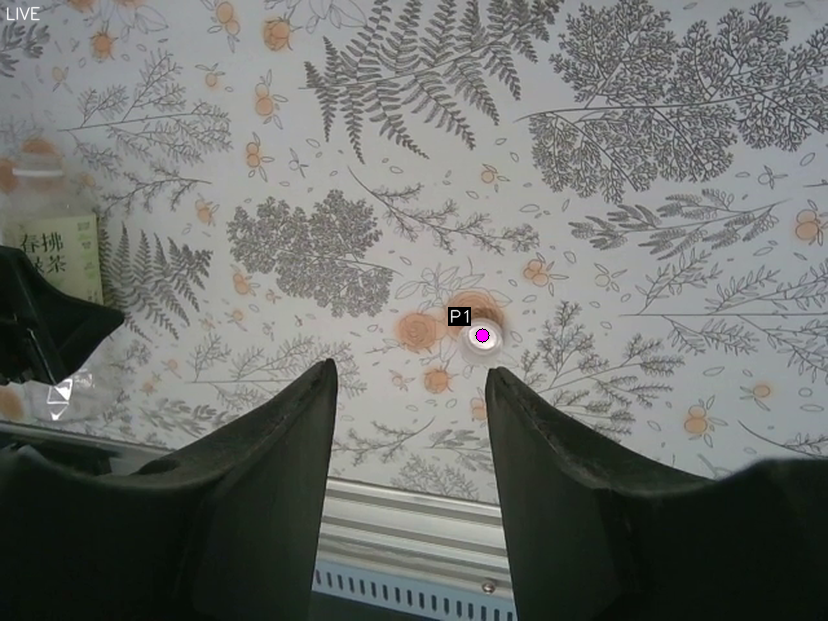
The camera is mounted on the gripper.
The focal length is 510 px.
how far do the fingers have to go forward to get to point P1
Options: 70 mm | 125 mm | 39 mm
125 mm

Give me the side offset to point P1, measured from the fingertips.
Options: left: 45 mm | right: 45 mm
right: 45 mm

